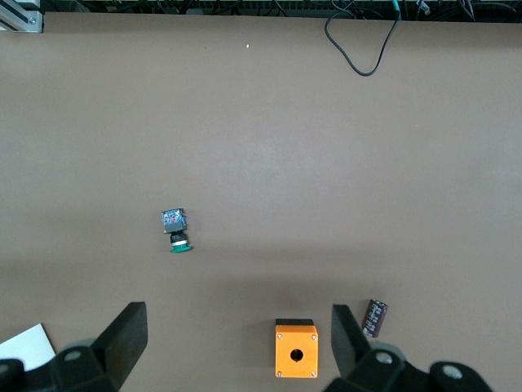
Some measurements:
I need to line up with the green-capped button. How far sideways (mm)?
145 mm to the left

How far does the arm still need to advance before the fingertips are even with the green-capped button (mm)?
around 413 mm

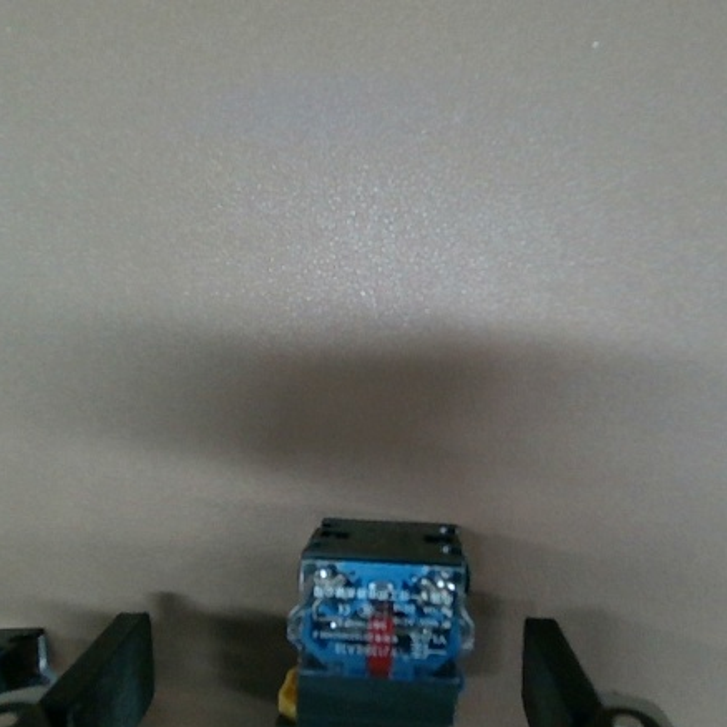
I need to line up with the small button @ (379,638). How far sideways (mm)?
9 mm to the right

